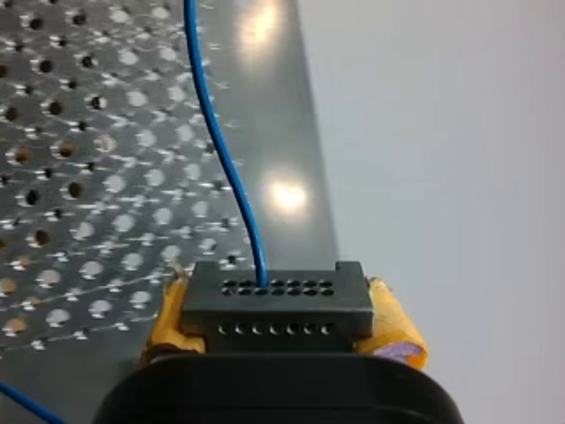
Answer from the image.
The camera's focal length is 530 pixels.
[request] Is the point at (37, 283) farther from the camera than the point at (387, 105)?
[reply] No.
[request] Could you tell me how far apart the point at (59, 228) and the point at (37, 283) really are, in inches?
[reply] Roughly 1.1 inches.
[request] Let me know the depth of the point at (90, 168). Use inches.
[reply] Roughly 10.2 inches.
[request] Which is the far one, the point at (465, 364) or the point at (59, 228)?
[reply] The point at (465, 364).
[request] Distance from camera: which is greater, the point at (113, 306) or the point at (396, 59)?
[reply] The point at (396, 59).
